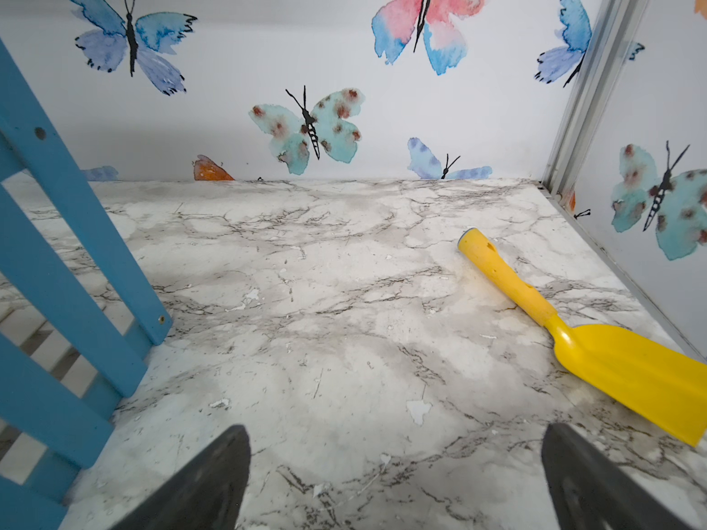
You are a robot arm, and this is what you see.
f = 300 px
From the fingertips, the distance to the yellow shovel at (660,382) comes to 8 inches.
